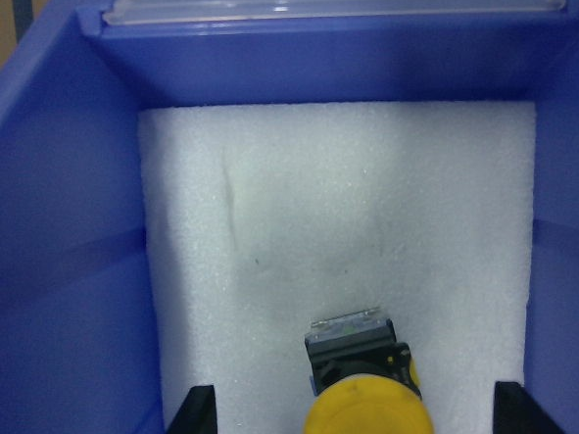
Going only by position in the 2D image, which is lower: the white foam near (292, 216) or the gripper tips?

The gripper tips.

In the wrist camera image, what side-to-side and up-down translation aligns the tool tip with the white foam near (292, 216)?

Left 2.3 centimeters, up 6.0 centimeters.

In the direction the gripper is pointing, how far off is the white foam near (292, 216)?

4.6 centimeters.

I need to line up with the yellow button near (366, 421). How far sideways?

Right 0.2 centimeters.

